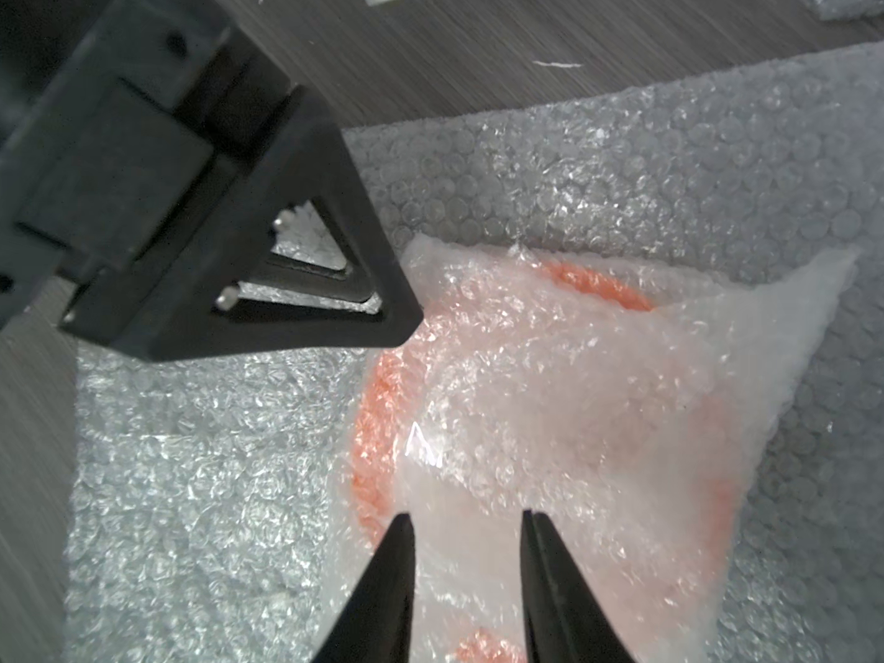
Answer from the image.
How far should the hand move laterally to line up with the orange plate @ x=378, y=383?
Answer: Left by 4.5 centimeters
In gripper-forward terms, how far away is the orange plate @ x=378, y=383 from the tips?
Answer: ~7.5 centimeters
